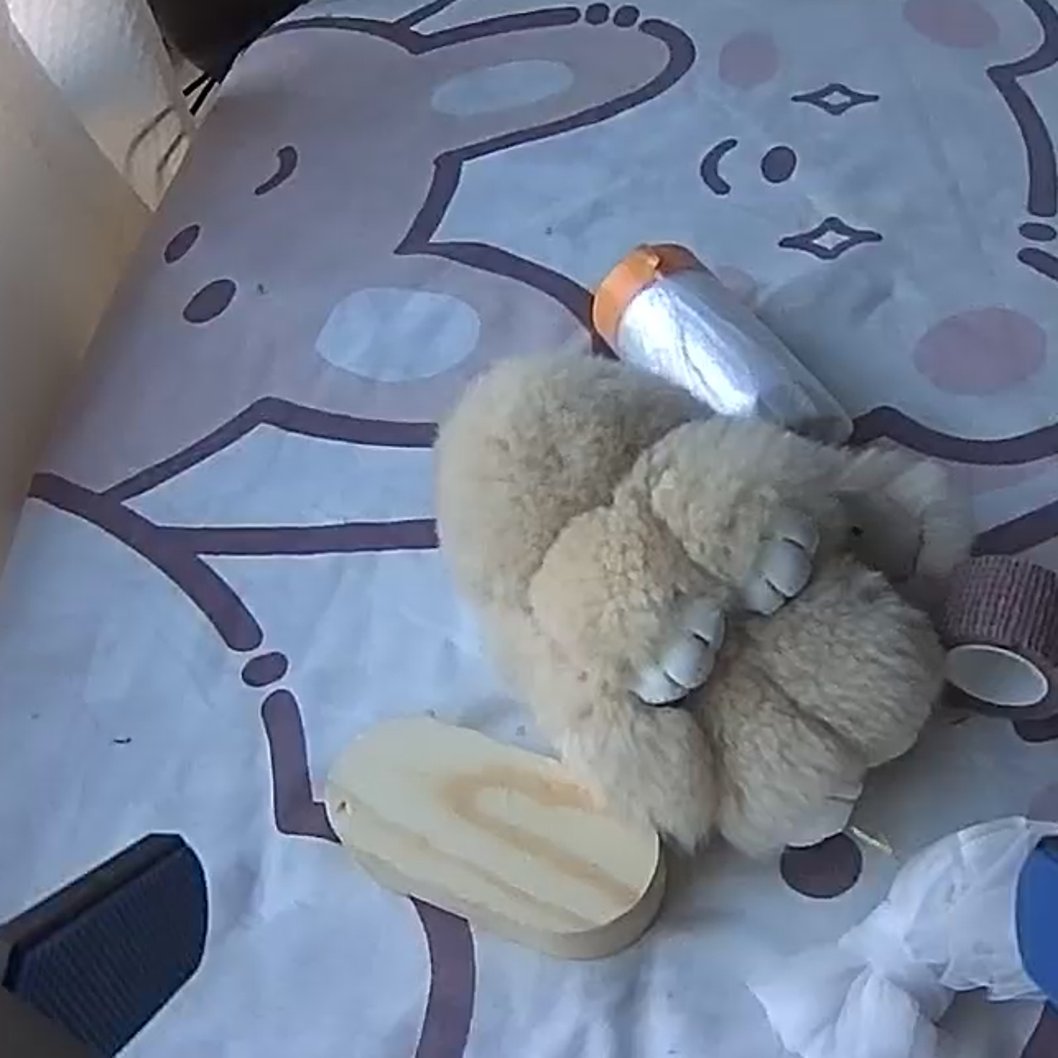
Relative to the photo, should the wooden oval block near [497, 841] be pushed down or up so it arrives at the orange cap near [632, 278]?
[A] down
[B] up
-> B
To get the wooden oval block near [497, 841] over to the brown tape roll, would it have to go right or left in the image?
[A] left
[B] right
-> B
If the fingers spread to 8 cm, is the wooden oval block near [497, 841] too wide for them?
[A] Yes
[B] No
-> B
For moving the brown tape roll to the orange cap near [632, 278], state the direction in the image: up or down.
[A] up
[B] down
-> A
